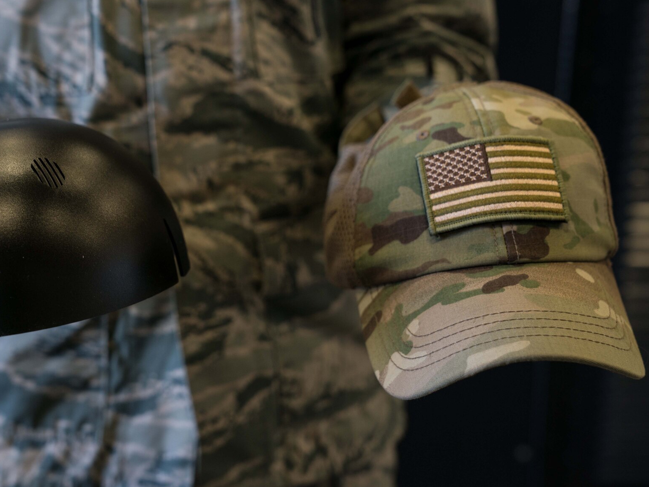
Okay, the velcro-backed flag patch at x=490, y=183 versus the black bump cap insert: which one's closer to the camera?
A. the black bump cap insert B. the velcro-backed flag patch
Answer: A
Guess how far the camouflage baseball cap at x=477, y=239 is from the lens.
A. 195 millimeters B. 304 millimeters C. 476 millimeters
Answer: C
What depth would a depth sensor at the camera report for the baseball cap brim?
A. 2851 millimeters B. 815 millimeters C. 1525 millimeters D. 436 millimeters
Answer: D
